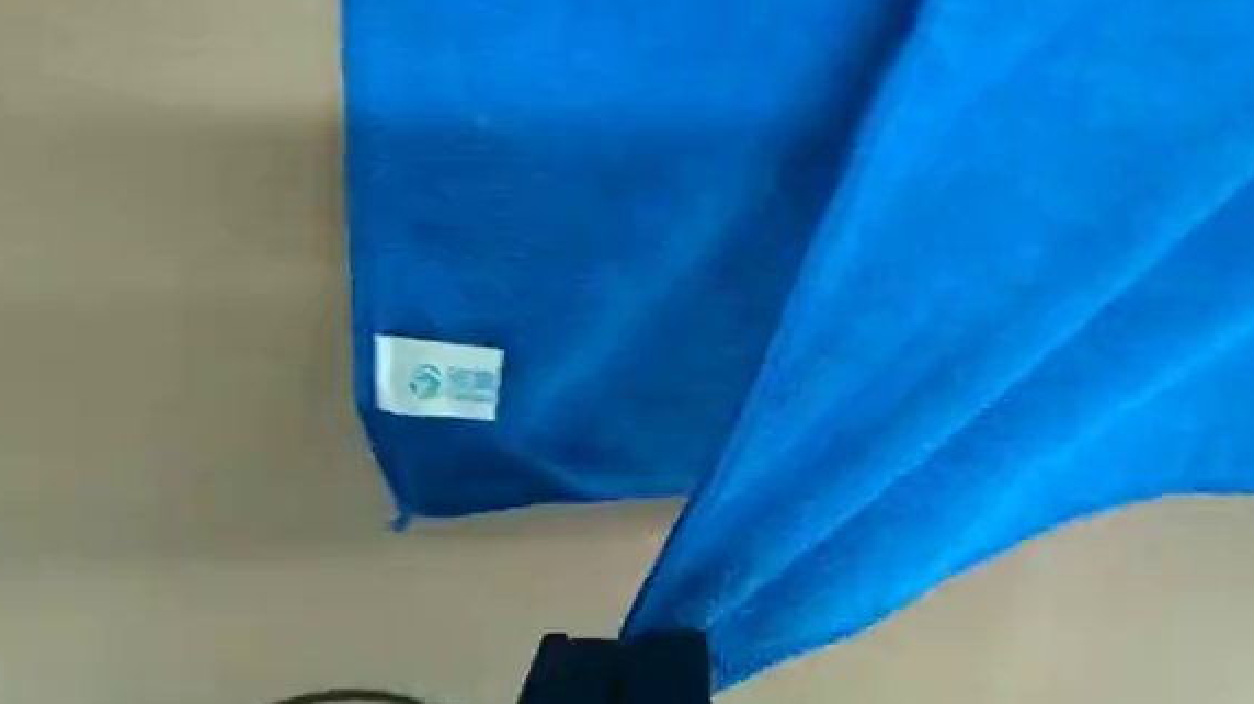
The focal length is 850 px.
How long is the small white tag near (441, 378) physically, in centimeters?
My estimate is 3.4 centimeters.

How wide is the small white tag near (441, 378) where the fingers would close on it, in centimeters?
2.2 centimeters

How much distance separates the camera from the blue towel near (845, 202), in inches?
About 9.0 inches.

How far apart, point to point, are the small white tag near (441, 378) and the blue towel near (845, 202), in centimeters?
About 12.1 centimeters.

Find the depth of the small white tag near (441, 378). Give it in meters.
Depth: 0.238 meters.

